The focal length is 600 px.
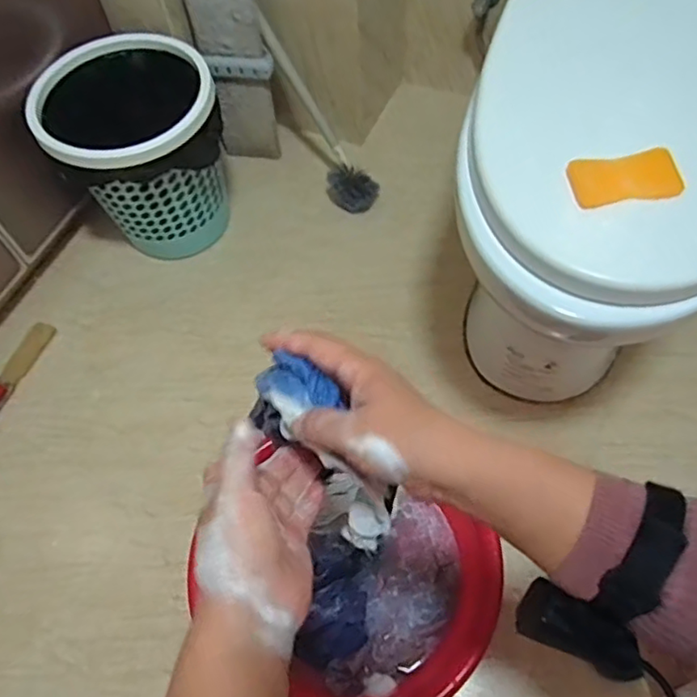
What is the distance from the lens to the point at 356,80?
1.10 metres

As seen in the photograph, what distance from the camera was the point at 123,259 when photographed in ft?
3.64

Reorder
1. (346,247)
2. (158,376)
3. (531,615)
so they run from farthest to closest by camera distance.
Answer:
1. (346,247)
2. (158,376)
3. (531,615)

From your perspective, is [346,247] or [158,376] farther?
[346,247]

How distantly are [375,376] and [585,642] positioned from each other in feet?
0.65

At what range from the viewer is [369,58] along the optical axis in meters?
1.08

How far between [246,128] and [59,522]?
74.3 centimetres

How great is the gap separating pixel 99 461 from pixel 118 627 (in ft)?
0.80

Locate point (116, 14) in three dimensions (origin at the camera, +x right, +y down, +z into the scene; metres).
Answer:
(-0.374, -0.537, 1.013)

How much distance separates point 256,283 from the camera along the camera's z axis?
1070 millimetres

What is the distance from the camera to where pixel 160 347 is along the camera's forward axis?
101.4 centimetres

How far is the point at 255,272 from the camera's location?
1.08 m

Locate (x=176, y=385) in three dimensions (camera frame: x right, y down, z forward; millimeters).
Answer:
(-272, 62, 964)

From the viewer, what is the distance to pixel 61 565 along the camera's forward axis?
0.84 m

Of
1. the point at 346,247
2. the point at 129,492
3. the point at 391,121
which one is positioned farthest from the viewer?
the point at 391,121

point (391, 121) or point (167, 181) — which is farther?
point (391, 121)

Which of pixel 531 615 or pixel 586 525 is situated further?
pixel 531 615

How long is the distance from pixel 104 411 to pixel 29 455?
0.12 m

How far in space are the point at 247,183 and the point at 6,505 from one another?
0.69m

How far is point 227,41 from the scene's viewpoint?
1015 mm

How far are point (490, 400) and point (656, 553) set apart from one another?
2.049ft

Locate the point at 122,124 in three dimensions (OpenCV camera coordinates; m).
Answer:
(-0.368, -0.363, 1.016)

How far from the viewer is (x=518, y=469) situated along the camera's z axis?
0.33 meters
